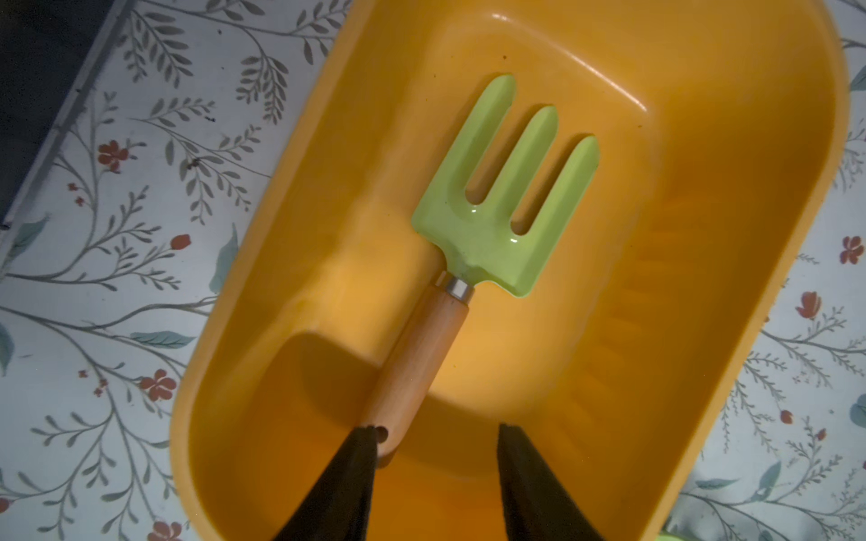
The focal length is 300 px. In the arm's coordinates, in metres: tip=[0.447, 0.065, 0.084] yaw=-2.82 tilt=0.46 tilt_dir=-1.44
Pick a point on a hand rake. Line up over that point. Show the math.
Hand rake: pixel (472, 244)
Spot straight below the gripper: (421, 382)
Offset right in the image: about 0.027 m
Offset up in the image: about 0.062 m
Image right, in the arm's axes = (cos(yaw), sin(yaw)) = (cos(-2.82), sin(-2.82)) = (-0.949, -0.316)
Image up, in the arm's axes = (-sin(yaw), cos(yaw)) = (0.316, -0.949)
Move = offset right * image right + offset up * image up = 0.027 * (-0.949, -0.316) + 0.062 * (0.316, -0.949) = (-0.006, -0.067) m
Target = tip + move = (0.447, 0.065) + (-0.006, -0.067) = (0.441, -0.002) m
Distance to move = sqrt((-0.006)^2 + (-0.067)^2) = 0.067 m
Lined up to begin with (within 0.02 m)? 0.067 >= 0.02, so no
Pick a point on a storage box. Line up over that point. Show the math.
Storage box: pixel (750, 235)
Spot straight below the gripper: (421, 382)
Offset right in the image: about 0.126 m
Offset up in the image: about 0.061 m
Image right, in the arm's axes = (cos(yaw), sin(yaw)) = (cos(-2.82), sin(-2.82)) = (-0.949, -0.316)
Image up, in the arm's axes = (-sin(yaw), cos(yaw)) = (0.316, -0.949)
Move = offset right * image right + offset up * image up = 0.126 * (-0.949, -0.316) + 0.061 * (0.316, -0.949) = (-0.100, -0.098) m
Target = tip + move = (0.447, 0.065) + (-0.100, -0.098) = (0.347, -0.033) m
Distance to move = sqrt((-0.100)^2 + (-0.098)^2) = 0.140 m
Lined up to begin with (within 0.02 m)? 0.140 >= 0.02, so no
